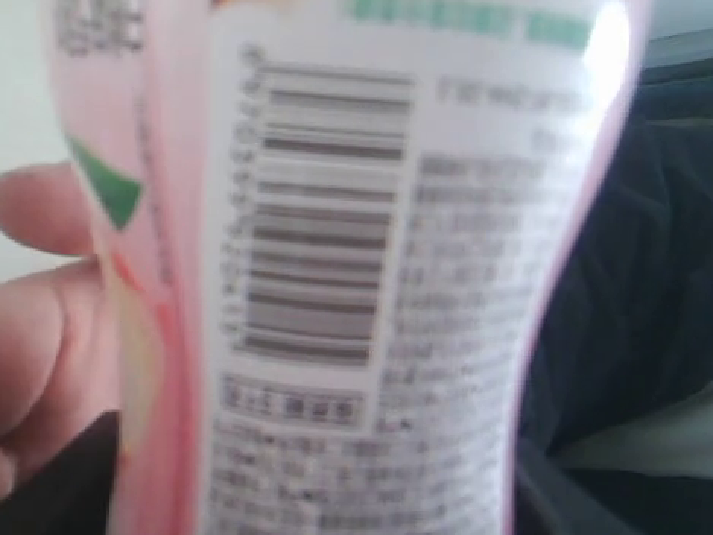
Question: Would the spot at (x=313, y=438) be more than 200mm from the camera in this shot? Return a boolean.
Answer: false

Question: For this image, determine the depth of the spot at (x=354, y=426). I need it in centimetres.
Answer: 6.5cm

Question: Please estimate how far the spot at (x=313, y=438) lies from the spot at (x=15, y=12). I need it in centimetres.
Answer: 23.1cm

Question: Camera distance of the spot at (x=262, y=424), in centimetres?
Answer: 6.5cm

